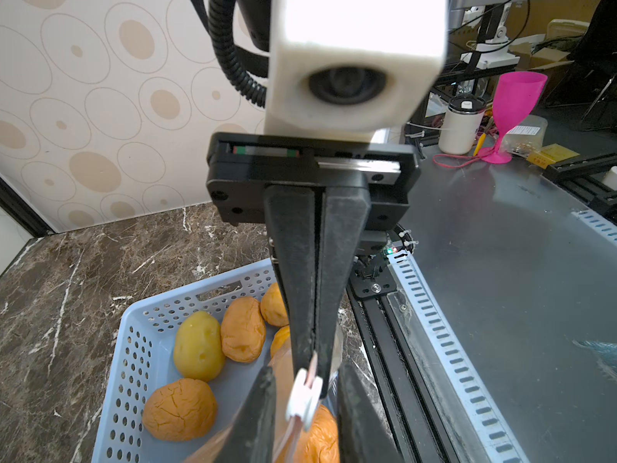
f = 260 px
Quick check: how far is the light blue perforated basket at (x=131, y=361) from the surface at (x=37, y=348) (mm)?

~241 millimetres

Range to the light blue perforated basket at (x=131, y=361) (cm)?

~33.7 centimetres

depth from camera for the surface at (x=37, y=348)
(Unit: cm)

~42.9 centimetres

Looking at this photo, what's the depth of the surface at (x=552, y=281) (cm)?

~41.1 centimetres

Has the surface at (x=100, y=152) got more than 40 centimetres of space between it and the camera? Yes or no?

yes

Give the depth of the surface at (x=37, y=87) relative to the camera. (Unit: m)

~0.512 metres

